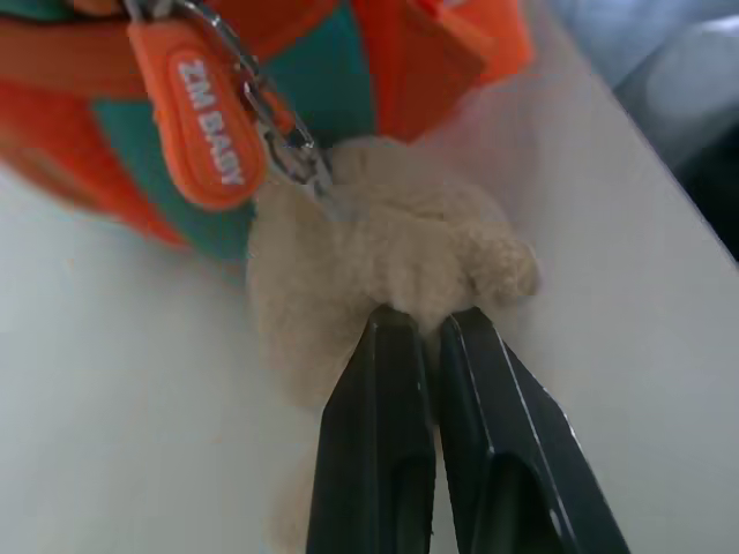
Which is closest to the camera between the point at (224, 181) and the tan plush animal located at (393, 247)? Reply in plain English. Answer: the point at (224, 181)
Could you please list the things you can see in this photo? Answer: There is a fuzzy tan item, an orange and teal fabric item, a zip pull with a metal chain, a pale surface and a pair of dark gripper jaws.
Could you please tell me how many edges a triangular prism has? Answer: A triangular prism has nine edges.
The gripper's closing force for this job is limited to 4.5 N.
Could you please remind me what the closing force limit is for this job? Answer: It is 4.5 N.
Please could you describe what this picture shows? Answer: A close-up view shows dark gripper jaws at a soft, fuzzy tan object on a pale surface, next to a brightly coloured fabric item.
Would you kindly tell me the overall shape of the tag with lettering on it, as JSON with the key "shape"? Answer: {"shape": "elongated with a rounded end"}
